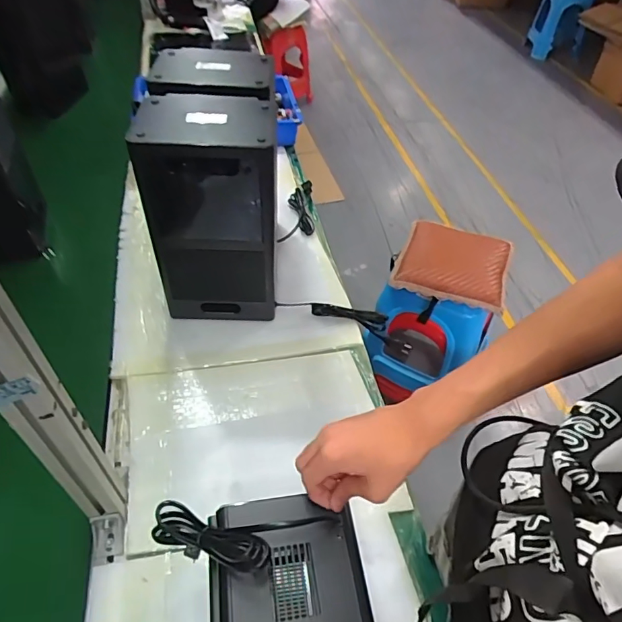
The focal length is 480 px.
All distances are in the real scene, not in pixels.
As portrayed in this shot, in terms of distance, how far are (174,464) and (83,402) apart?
1.987ft

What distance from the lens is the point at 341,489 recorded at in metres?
0.460

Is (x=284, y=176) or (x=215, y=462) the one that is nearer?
(x=215, y=462)

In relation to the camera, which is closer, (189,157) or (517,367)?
(517,367)

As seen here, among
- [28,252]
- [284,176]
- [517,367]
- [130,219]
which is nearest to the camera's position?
[517,367]

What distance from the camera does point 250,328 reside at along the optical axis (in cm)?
87.6

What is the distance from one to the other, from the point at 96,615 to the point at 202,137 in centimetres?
60.0

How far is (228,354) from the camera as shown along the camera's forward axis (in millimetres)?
840

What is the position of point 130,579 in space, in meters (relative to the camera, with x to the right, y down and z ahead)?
(-0.221, 0.329, 0.586)

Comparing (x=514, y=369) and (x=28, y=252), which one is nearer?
(x=514, y=369)

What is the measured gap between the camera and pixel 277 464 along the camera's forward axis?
27.86 inches

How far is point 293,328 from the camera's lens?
2.903ft

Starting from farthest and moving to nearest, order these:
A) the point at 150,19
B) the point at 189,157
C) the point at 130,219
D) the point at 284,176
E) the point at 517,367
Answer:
the point at 150,19
the point at 284,176
the point at 130,219
the point at 189,157
the point at 517,367

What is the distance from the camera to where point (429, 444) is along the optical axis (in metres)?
0.422

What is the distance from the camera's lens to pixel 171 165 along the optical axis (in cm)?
64.6

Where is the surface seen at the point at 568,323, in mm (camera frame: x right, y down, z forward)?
(212, 10, 394)

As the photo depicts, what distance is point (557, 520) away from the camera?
0.330 meters

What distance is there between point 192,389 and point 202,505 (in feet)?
0.639

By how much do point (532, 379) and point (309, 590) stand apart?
0.895ft

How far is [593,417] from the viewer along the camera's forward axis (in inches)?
12.87

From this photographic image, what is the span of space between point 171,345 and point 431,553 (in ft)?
1.705

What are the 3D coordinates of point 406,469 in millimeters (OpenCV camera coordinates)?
(85, 140, 424)

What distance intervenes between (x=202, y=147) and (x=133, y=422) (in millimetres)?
421
